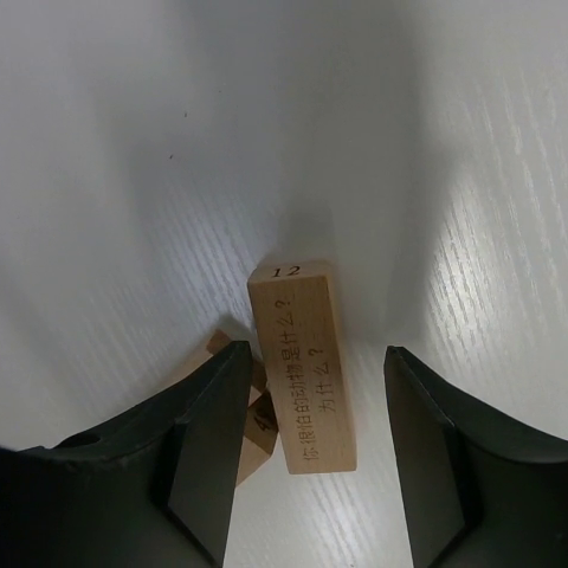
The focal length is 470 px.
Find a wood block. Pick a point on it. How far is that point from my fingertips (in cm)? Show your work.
Where the fingertips would meet: at (313, 357), depth ≈ 14.9 cm
Wood block: at (291, 295), depth ≈ 13.9 cm
Forward = object depth - fingertip depth = 13.9 - 14.9 = -1.0 cm
Right of the fingertips ≈ -0.6 cm
Down from the fingertips ≈ -2.0 cm
Distance = √(forward² + right² + down²) = √((-1.0)² + (-0.6)² + (-2.0)²) = 2.3 cm
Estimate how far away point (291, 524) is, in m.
0.193
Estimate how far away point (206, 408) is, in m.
0.095
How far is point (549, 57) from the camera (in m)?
0.122
